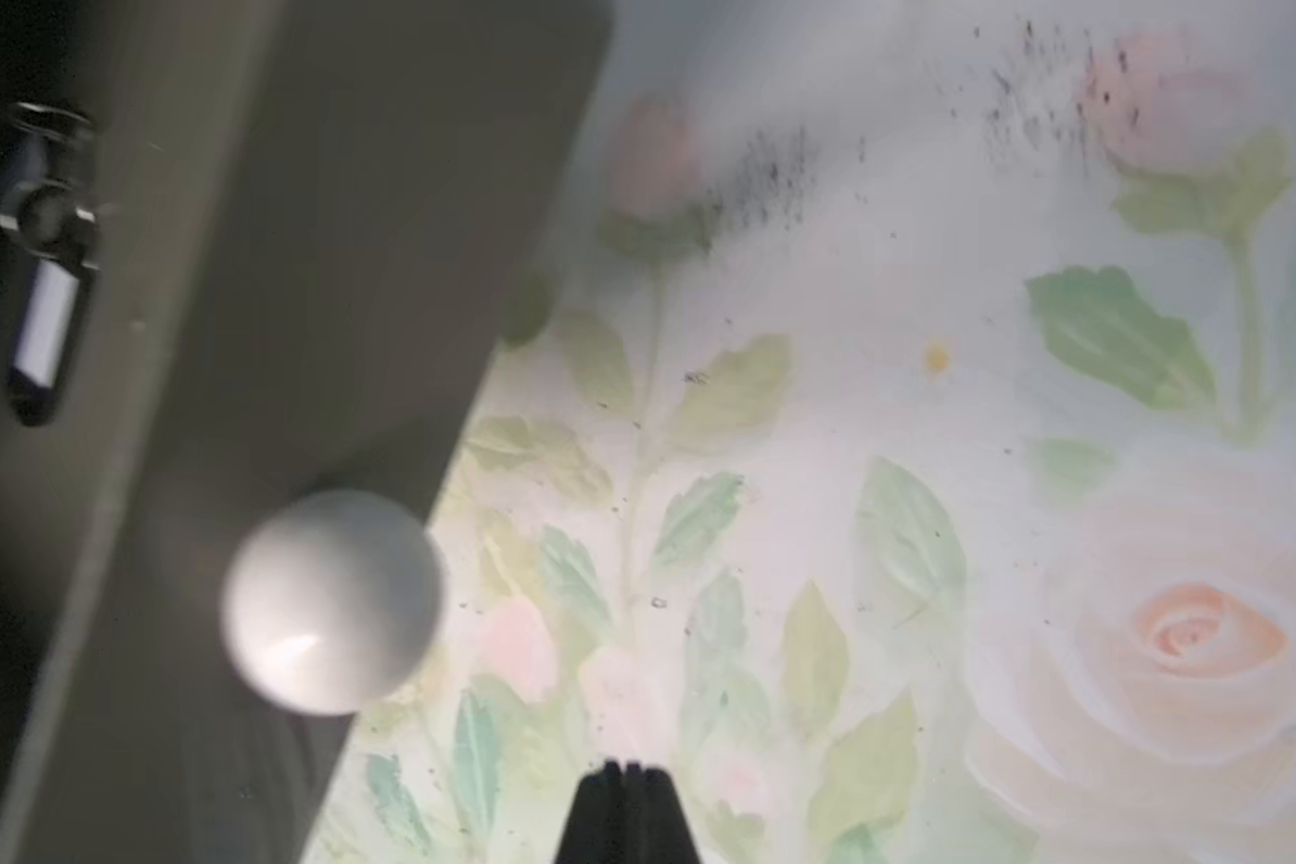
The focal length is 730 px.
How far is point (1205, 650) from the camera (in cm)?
19.2
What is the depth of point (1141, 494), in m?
0.201
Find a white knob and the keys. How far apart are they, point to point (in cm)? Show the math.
White knob: at (332, 599), depth ≈ 9.3 cm
Keys: at (48, 274), depth ≈ 16.9 cm
Gap across the image ≈ 10.7 cm
Depth gap = 16.9 - 9.3 = 7.6 cm
Straight-line distance = sqrt(gap across the image^2 + depth gap^2) = sqrt(10.7^2 + 7.6^2) = 13.1 cm
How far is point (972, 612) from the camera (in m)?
0.220
